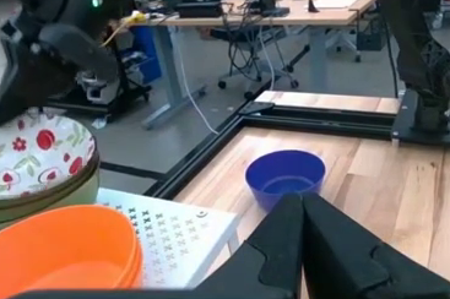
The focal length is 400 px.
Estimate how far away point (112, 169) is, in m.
2.572
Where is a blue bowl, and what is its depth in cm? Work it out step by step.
Location: (286, 172)
Opposite edges: (252, 189), (321, 161)
Size in pixels = √((321 - 252)² + (189 - 161)²) = 74 px
True size ≈ 11.7 cm
Distance = focal length · true size / size in pixels = 400 · 11.7 / 74 = 63.2 cm
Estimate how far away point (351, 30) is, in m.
2.134
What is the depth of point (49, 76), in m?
0.342
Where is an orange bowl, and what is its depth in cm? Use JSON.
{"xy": [71, 249], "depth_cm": 28.4}
